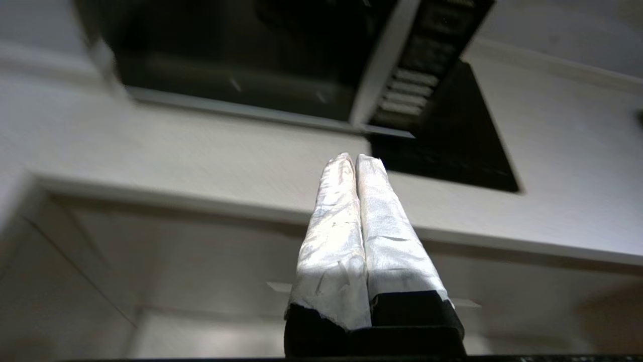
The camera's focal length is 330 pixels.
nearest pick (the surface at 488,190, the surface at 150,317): the surface at 488,190
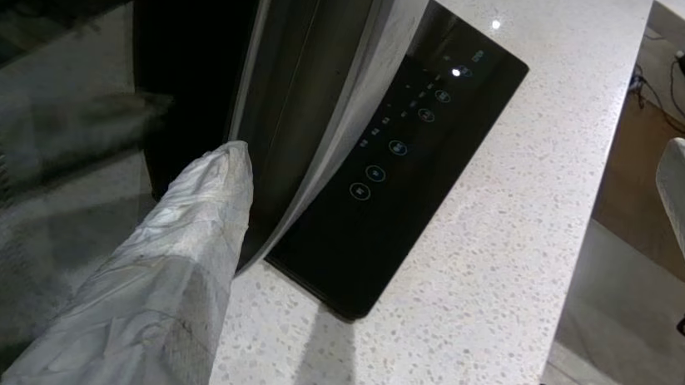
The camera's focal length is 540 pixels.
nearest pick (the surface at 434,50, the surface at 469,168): the surface at 469,168
